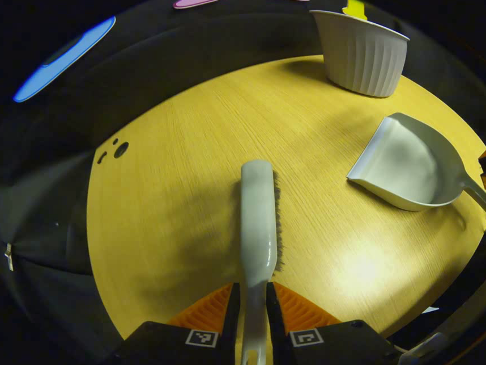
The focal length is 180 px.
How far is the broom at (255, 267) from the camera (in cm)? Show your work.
True size ~ 3.2 cm
Edges: (241, 267), (275, 267)
Apparent size = 275 - 241 = 34 px
Distance = focal length * true size / apparent size = 180 * 3.2 / 34 = 16.9 cm
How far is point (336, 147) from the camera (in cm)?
24.1
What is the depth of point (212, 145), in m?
0.29
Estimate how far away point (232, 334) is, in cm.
7.1
